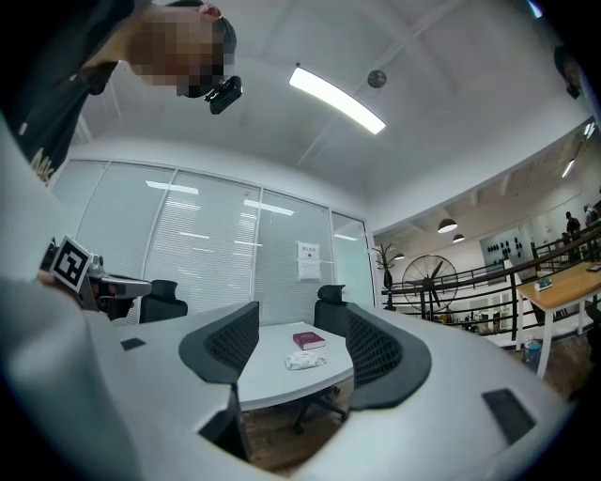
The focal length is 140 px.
Prompt: What's the distance from my viewpoint to the wipes pack at [305, 362] in m?
Response: 0.55 meters.

Prompt: I need the actual distance from the wipes pack at [305, 362] to pixel [392, 224], not the on-screen one. Measure in m.
Response: 2.50 meters.

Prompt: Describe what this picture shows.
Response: A wide-angle view of an office with a white table holding a dark red book-like object and a pale packet, dark chairs, glass partitions with blinds, a person with a blurred face leaning in at the upper left, and a railing with a large fan on the right.

Prompt: From the viewpoint of this shot, is pixel [395, 176] under 4.7 meters away?
Response: Yep.

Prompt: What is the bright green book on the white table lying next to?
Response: The book-like object on the table is dark red, not green, and it lies next to a pale patterned packet.

